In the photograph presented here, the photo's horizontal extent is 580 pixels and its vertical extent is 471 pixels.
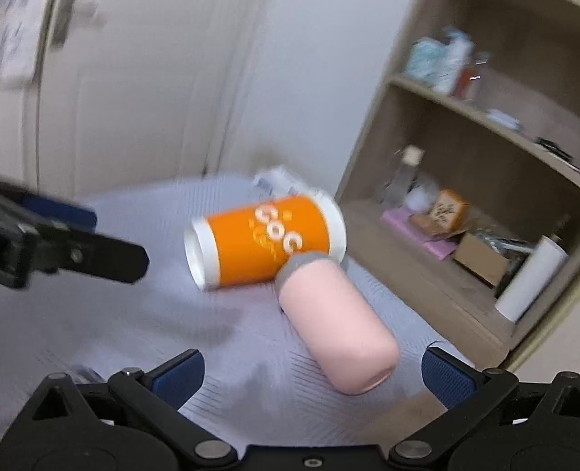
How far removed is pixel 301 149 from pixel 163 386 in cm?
126.5

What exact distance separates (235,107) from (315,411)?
144.4 centimetres

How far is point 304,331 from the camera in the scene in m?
0.272

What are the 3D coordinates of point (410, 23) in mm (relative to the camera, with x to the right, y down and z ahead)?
(228, -432, 552)

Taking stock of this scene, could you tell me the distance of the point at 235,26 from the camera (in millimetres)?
1194

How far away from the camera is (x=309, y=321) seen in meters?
0.270

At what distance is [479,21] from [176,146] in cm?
121.2

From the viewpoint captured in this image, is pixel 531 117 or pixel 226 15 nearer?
pixel 531 117

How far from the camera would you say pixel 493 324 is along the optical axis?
21.70 inches

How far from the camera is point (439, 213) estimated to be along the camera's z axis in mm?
772

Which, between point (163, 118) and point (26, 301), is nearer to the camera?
point (26, 301)

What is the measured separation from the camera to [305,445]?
20.0 cm

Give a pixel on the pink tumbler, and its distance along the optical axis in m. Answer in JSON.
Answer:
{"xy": [340, 329], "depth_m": 0.252}

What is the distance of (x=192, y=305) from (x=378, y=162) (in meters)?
0.596

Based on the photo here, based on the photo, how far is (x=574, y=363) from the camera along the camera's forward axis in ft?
1.229

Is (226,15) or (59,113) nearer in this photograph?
(59,113)

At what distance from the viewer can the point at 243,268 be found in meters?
0.294

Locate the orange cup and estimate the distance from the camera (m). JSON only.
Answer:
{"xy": [267, 242], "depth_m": 0.297}

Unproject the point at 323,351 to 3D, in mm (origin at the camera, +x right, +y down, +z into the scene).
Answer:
(26, 91, 254)
